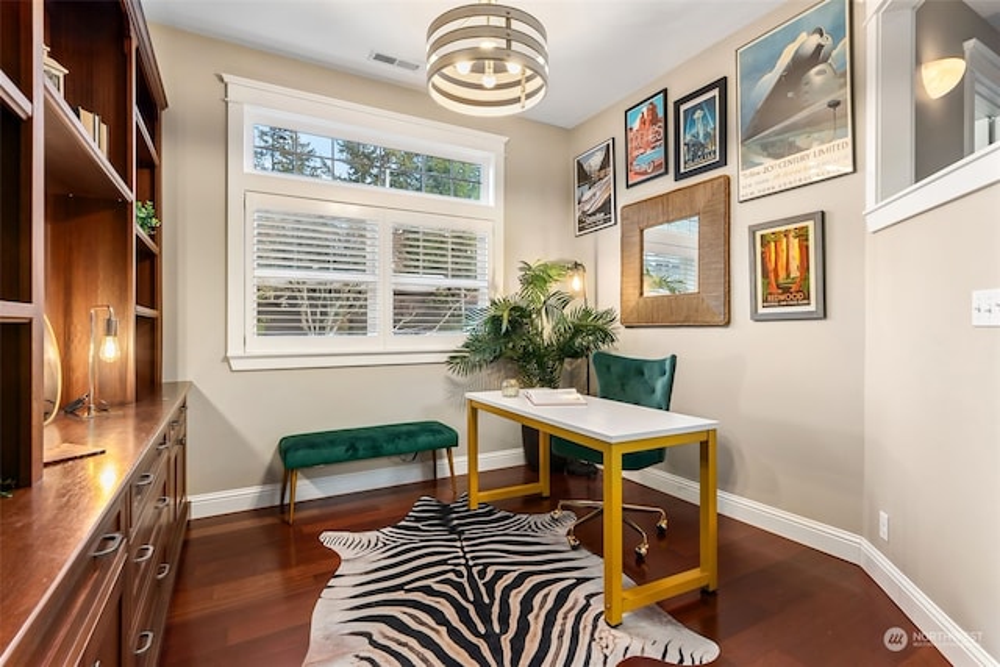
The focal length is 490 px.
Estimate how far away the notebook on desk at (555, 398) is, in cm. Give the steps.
Endpoints: (524, 396), (584, 397)
Real span ≈ 33.4 cm
Span in pixels = √((584 − 524)² + (397 − 396)²) = 60 px
Depth = focal length × real span ÷ span in pixels = 490 × 33.4 ÷ 60 = 272.8 cm
